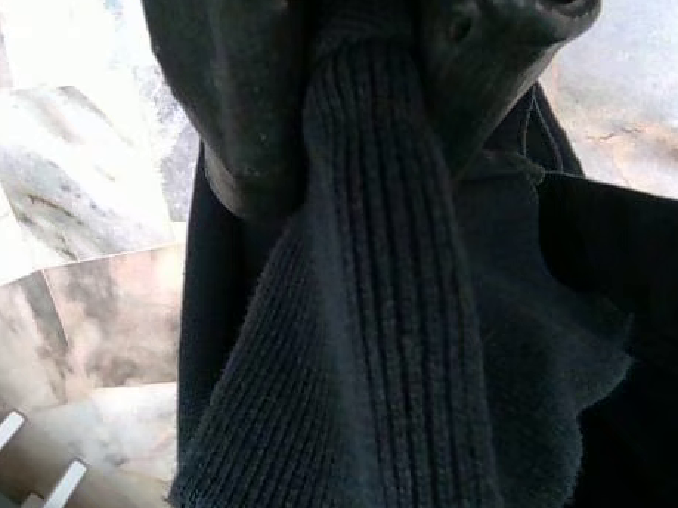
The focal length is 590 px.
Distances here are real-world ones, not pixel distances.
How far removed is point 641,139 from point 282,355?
80.4 cm

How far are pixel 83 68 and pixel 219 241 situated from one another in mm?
816

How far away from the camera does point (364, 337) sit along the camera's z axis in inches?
2.39

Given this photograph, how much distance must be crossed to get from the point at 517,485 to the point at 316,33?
0.056 metres

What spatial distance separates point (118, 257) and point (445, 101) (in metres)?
0.951

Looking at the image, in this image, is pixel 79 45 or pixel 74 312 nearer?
pixel 79 45

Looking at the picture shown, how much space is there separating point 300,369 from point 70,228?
37.61 inches

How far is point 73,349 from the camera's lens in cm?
105.2

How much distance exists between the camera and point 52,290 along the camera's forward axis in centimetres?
98.8

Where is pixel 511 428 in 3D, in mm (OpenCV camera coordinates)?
(21, 22, 73)

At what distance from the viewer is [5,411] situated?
1.167m

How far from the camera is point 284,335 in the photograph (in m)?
0.071

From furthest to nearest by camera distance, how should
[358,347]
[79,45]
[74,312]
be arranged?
[74,312] > [79,45] > [358,347]

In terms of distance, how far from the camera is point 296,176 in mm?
72

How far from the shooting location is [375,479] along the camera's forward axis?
0.060m

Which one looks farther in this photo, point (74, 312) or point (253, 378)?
point (74, 312)

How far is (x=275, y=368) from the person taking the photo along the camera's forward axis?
2.80 inches

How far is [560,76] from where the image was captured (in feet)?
2.402

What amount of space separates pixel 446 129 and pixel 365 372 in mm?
28

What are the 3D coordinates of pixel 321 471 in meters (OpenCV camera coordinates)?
(-0.002, 0.025, 0.065)

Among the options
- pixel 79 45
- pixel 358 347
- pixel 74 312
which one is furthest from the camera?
pixel 74 312

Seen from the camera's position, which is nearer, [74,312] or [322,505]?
[322,505]

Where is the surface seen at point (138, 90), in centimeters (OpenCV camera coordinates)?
(-27.9, -22.7, 80.2)
